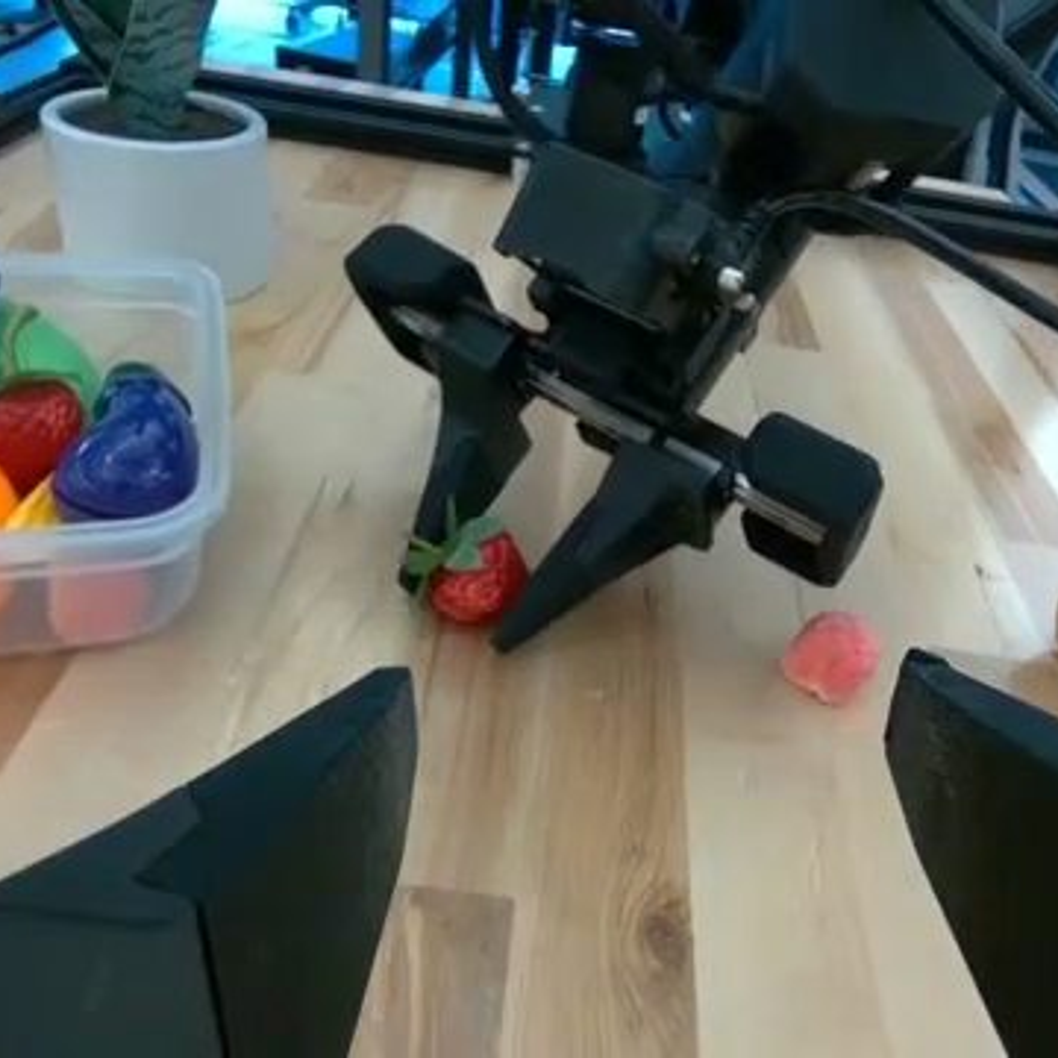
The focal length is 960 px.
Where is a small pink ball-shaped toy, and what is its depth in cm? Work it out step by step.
Pixel: (833, 650)
Opposite edges: (810, 692), (857, 621)
Size in the image = sqrt((857 - 810)^2 + (692 - 621)^2) = 85 px
Actual size ≈ 2.7 cm
Distance from the camera = focal length * actual size / size in the image = 960 * 2.7 / 85 = 30.5 cm
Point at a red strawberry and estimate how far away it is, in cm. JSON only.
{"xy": [24, 424], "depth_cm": 26.5}
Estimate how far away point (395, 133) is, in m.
0.661
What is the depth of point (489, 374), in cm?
30.4
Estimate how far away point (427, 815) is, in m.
0.246
